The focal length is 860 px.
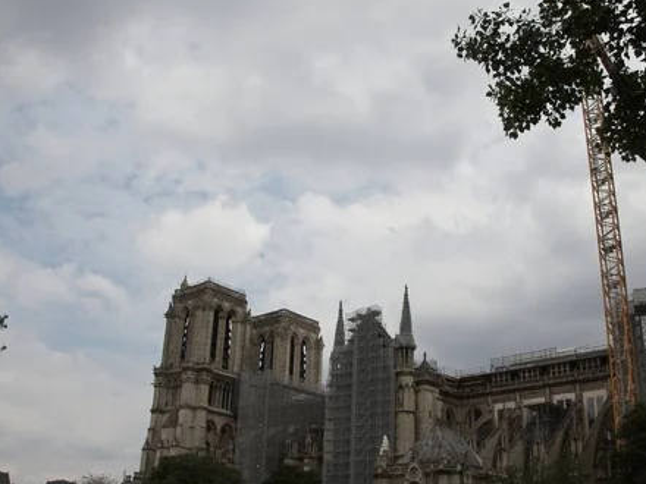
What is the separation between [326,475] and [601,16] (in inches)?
2376

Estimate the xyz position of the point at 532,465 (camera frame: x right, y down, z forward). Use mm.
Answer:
(10795, 11557, 44224)

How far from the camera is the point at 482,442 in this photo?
70.2m

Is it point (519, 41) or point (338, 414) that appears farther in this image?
point (338, 414)

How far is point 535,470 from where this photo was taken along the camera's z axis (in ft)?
141

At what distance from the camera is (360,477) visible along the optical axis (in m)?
67.8

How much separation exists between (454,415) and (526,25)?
6393 centimetres

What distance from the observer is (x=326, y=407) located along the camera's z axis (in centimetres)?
7357

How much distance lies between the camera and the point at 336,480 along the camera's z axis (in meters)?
69.8

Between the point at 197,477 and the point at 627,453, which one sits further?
the point at 197,477

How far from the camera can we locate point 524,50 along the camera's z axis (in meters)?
15.6

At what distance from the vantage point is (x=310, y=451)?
76570mm

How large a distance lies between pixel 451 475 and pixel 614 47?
40892mm

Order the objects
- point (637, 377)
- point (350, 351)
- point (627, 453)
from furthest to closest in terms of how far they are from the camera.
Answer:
point (350, 351), point (637, 377), point (627, 453)

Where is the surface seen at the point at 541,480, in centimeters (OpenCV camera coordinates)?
(1032, 1130, 4055)

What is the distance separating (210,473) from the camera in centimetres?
6497

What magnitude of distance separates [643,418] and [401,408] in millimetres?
32492

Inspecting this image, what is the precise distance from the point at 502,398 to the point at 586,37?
6260cm

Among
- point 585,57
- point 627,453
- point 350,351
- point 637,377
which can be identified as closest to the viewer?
point 585,57

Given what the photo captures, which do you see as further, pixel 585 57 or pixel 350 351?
pixel 350 351

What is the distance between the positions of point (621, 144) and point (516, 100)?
2.16 m

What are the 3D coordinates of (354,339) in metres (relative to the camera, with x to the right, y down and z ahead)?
(2.68, 8.28, 73.21)

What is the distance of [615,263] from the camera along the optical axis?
6175 centimetres
